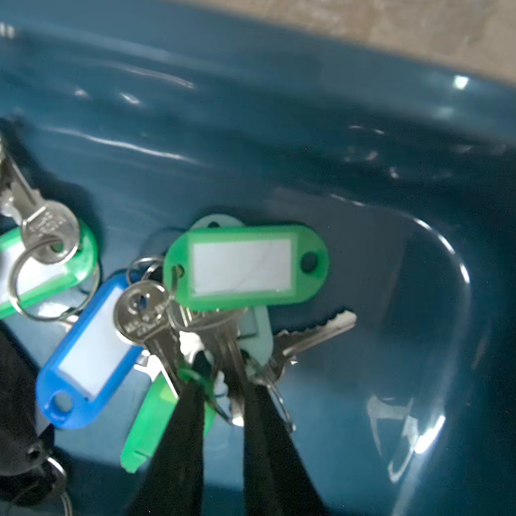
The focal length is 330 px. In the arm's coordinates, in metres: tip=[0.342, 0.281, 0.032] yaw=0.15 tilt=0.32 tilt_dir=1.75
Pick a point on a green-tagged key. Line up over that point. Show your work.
Green-tagged key: at (152, 418)
Going straight down, the gripper lands at: (226, 401)
Error right in the picture ≈ -0.023 m
Error up in the picture ≈ -0.011 m
Picture right, in the arm's axes = (cos(yaw), sin(yaw)) = (cos(0.15), sin(0.15)) = (0.989, 0.149)
Picture up, in the arm's axes = (-sin(yaw), cos(yaw)) = (-0.149, 0.989)
Move = error right * picture right + error up * picture up = -0.023 * (0.989, 0.149) + (-0.011) * (-0.149, 0.989) = (-0.021, -0.014) m
New position = tip + move = (0.342, 0.281) + (-0.021, -0.014) = (0.321, 0.267) m
Length of the move = sqrt((-0.021)^2 + (-0.014)^2) = 0.025 m
Lined up before moving (within 0.02 m)? 0.025 >= 0.02, so no
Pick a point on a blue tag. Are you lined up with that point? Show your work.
Blue tag: at (83, 373)
Going straight down, the gripper lands at: (226, 401)
Error right in the picture ≈ -0.044 m
Error up in the picture ≈ 0.004 m
Picture right, in the arm's axes = (cos(yaw), sin(yaw)) = (cos(0.15), sin(0.15)) = (0.989, 0.149)
Picture up, in the arm's axes = (-sin(yaw), cos(yaw)) = (-0.149, 0.989)
Move = error right * picture right + error up * picture up = -0.044 * (0.989, 0.149) + 0.004 * (-0.149, 0.989) = (-0.044, -0.003) m
New position = tip + move = (0.342, 0.281) + (-0.044, -0.003) = (0.298, 0.278) m
Length of the move = sqrt((-0.044)^2 + (-0.003)^2) = 0.044 m
Lined up (within 0.02 m)? 0.044 >= 0.02, so no
